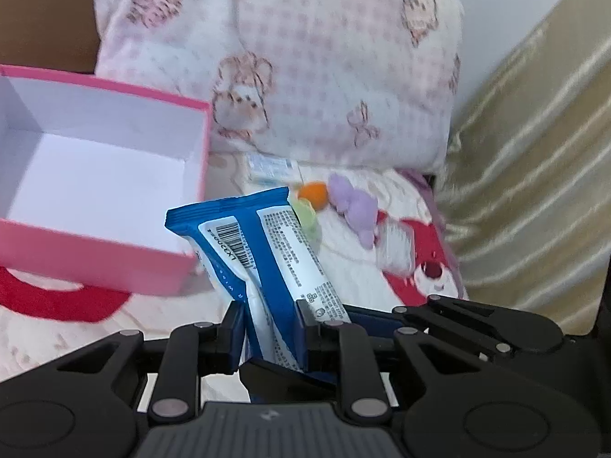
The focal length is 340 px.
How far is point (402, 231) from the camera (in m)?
0.522
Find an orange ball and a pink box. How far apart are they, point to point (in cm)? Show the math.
Orange ball: at (315, 191), depth ~ 48.3 cm
Pink box: at (57, 174), depth ~ 36.4 cm
Offset across the image ~ 33.1 cm
Depth offset = 48.3 - 36.4 = 11.9 cm
Distance = sqrt(offset across the image**2 + depth offset**2) = sqrt(33.1**2 + 11.9**2) = 35.2 cm
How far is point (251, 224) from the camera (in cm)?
17.3
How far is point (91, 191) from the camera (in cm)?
37.5
